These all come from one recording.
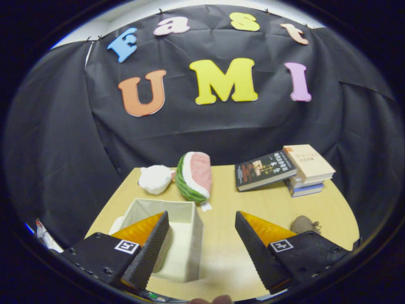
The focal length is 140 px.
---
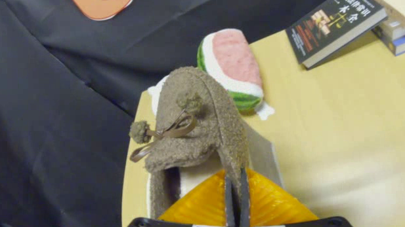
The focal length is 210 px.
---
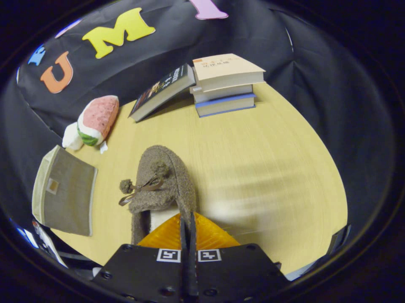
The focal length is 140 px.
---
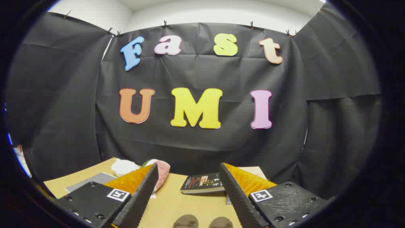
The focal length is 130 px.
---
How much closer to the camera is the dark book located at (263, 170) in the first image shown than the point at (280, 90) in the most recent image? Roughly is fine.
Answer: 28 centimeters
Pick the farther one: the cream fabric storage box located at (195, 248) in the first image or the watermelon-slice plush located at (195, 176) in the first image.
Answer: the watermelon-slice plush
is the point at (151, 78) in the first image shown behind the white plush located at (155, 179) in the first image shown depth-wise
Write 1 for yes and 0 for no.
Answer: 1
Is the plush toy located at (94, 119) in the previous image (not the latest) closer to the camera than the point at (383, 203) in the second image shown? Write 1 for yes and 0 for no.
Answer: 0
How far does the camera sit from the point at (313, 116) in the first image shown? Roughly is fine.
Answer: 65 centimeters
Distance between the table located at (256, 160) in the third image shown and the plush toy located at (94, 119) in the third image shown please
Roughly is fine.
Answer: 54 centimeters
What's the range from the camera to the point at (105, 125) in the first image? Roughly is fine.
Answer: 78 centimeters
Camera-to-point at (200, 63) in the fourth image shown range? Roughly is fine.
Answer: 85 centimeters
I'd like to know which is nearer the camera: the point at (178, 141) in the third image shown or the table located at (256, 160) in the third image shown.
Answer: the table located at (256, 160) in the third image shown
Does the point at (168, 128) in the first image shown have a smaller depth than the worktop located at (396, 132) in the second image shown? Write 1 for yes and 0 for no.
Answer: 0
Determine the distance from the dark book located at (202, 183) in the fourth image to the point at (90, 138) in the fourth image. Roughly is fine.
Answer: 104 centimeters
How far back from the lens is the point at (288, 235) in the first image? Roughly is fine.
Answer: 7 centimeters
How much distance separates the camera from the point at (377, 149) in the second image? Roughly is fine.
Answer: 28 centimeters
